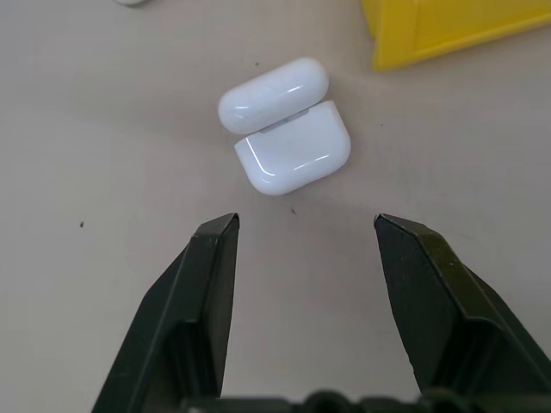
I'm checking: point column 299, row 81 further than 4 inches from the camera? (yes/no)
yes
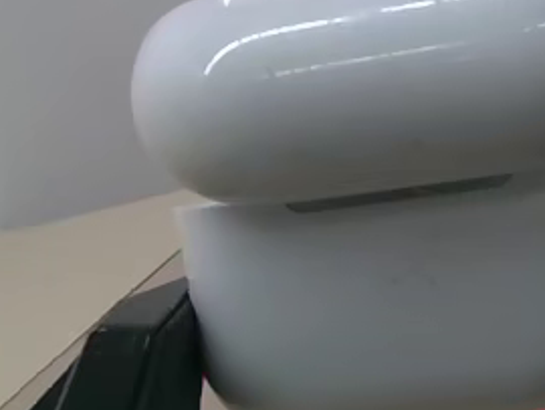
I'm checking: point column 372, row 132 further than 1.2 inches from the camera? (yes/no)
yes
